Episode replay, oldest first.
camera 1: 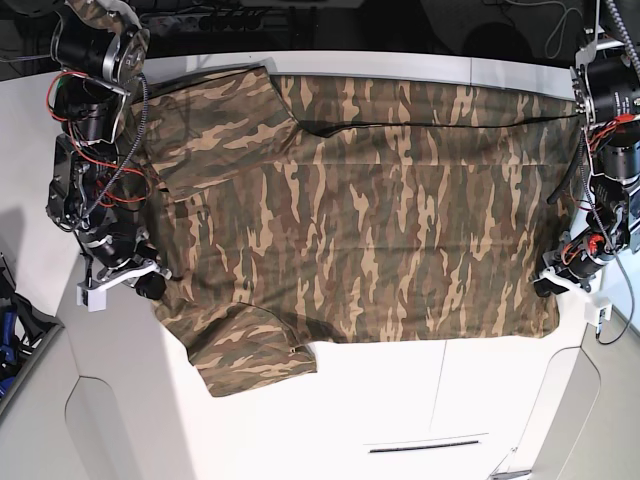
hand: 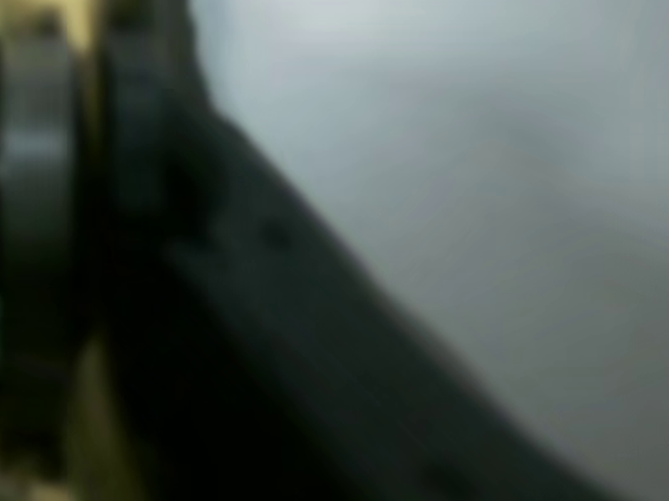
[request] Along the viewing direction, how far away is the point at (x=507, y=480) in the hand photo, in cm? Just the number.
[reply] 6.5
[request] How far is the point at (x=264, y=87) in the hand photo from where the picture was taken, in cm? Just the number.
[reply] 11.2
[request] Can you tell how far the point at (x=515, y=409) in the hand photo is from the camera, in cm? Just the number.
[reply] 10.1
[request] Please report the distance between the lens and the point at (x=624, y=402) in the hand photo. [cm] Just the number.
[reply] 9.9
